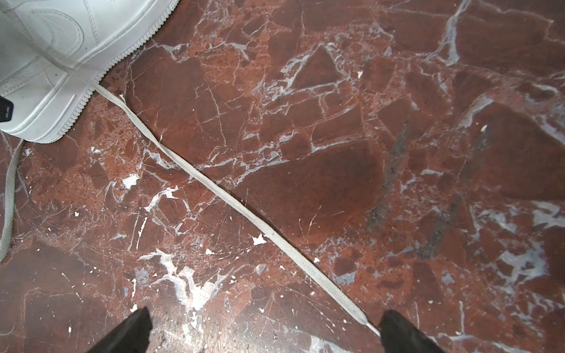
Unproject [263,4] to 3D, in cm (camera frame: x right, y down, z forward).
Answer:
(-2.2, -17.1, 25.5)

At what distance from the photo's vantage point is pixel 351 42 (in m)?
0.229

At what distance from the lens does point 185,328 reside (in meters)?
0.201

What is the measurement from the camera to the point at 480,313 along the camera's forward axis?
17.2 cm

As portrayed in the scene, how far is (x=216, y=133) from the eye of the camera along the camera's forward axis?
0.235 meters

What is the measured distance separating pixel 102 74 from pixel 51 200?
0.156 metres

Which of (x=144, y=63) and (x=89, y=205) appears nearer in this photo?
(x=89, y=205)

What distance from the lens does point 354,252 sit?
19.2cm

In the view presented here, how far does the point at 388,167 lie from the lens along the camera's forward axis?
0.201 metres

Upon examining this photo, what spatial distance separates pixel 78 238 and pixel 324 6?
1.145ft

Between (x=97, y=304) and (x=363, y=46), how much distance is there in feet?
1.164

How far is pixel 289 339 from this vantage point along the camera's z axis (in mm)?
187

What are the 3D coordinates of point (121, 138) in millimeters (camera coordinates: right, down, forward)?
(-186, -41, 255)

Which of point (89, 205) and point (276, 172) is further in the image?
point (89, 205)

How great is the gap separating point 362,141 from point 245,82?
12.7 cm

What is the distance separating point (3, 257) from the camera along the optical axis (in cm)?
25.0

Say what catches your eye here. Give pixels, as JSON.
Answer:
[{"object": "long lace", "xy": [225, 194]}]

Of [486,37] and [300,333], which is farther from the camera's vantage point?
[486,37]
